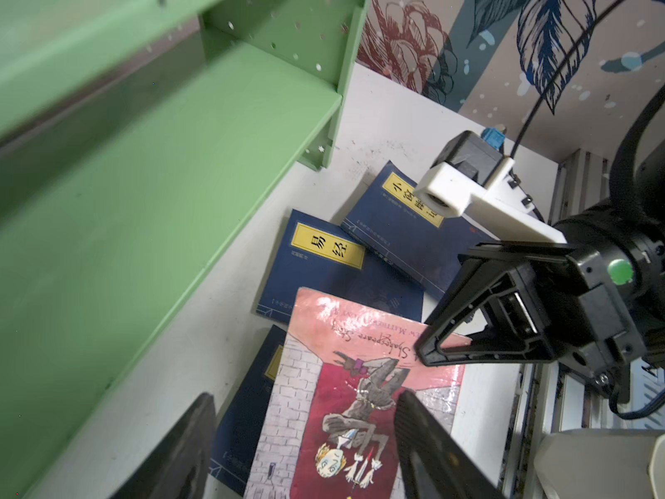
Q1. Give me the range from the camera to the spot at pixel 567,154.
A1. Its depth is about 57.7 cm.

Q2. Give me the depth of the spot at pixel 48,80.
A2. The spot at pixel 48,80 sits about 6.3 cm away.

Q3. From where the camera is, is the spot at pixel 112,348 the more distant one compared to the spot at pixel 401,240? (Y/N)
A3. N.

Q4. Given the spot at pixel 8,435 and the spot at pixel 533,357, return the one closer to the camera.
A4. the spot at pixel 8,435

